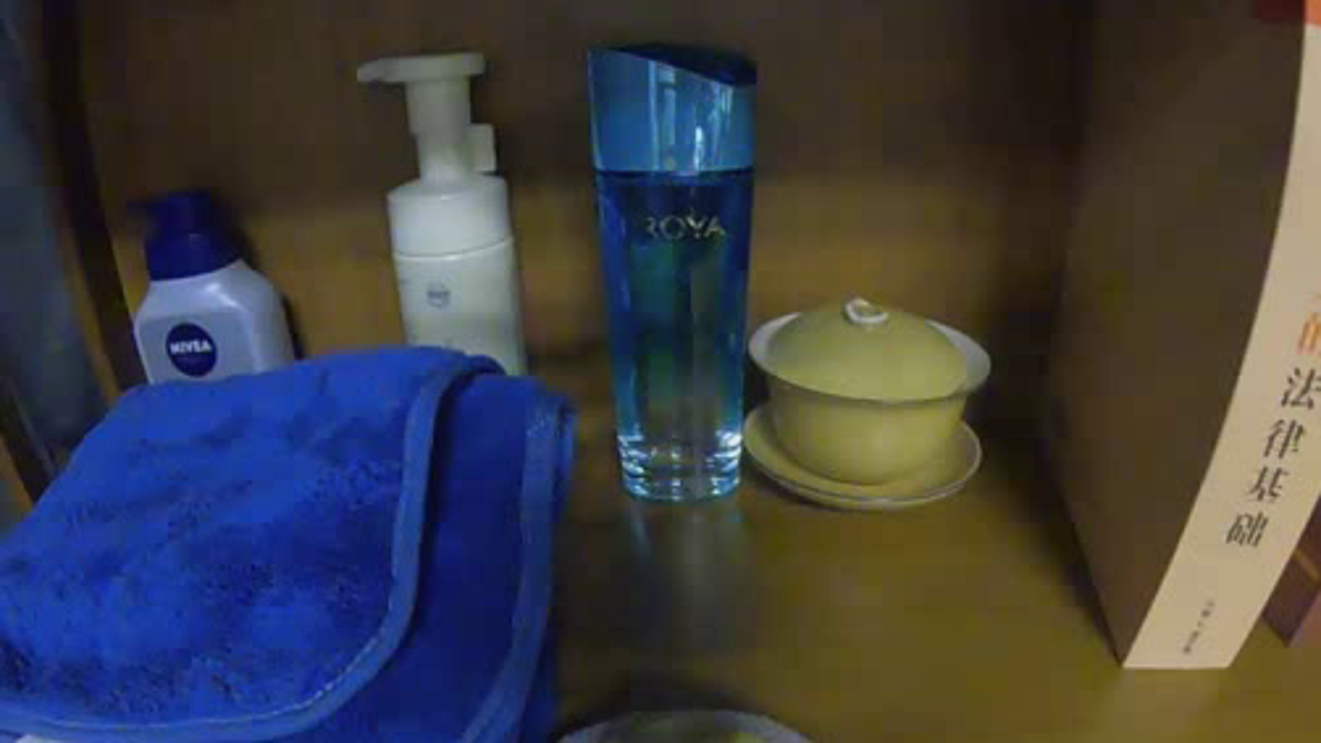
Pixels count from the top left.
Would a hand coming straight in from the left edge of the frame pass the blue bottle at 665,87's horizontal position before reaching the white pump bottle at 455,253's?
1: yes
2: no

2

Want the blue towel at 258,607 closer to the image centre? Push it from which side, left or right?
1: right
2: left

2

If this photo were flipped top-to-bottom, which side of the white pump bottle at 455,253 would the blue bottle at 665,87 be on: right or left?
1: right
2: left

1

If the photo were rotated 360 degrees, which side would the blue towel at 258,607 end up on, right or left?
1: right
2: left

2

